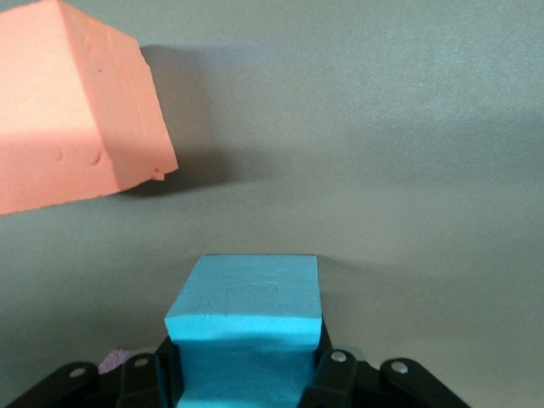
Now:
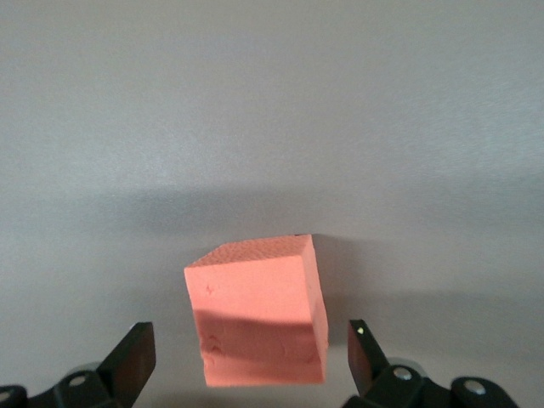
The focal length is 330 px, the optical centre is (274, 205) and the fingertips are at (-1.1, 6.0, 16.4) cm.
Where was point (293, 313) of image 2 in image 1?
[61, 94]
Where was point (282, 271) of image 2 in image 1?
[31, 28]
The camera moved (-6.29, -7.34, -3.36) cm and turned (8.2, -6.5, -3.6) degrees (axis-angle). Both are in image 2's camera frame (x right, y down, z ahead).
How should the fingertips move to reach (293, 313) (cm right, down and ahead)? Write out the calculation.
Same point in image 1: (61, 94)
Lens distortion: small
Corrected for the turn = (61, 94) rotated by (-8.2, 6.5, 3.6) degrees = (122, 139)
Parallax in y = 139 − 313 = -174 px
Pixels from centre = 139 − 205 = -66 px
Depth = (focal length × move down − pixels from centre × move ahead) / parallax = (330 × (-7.34) − (-66) × (-3.36)) / (-174) = (-2422.2 − 221.76) / (-174) = -2643.96 / (-174) = 15.2 cm
Right of the camera = (x − centre x) × depth / focal length = (293 − 274) × 15.2 / 330 = 0.9 cm
Down from the camera = (y − centre y) × depth / focal length = (313 − 205) × 15.2 / 330 = 5.0 cm
Offset = (right, down, depth) − fingertips = (0.9, 5.0, 15.2) − (-1.1, 6.0, 16.4) = (2.0, -1.0, -1.2) cm
Between the fingers? maybe
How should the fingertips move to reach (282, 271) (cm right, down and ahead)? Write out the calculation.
Same point in image 1: (31, 28)
Lens distortion: small
Corrected for the turn = (31, 28) rotated by (-8.2, 6.5, 3.6) degrees = (106, 83)
Parallax in y = 83 − 271 = -188 px
Pixels from centre = 83 − 205 = -122 px
Depth = (focal length × move down − pixels from centre × move ahead) / parallax = (330 × (-7.34) − (-122) × (-3.36)) / (-188) = (-2422.2 − 409.92) / (-188) = -2832.12 / (-188) = 15.1 cm
Right of the camera = (x − centre x) × depth / focal length = (282 − 274) × 15.1 / 330 = 0.4 cm
Down from the camera = (y − centre y) × depth / focal length = (271 − 205) × 15.1 / 330 = 3.0 cm
Offset = (right, down, depth) − fingertips = (0.4, 3.0, 15.1) − (-1.1, 6.0, 16.4) = (1.5, -3.0, -1.3) cm
Between the fingers? no
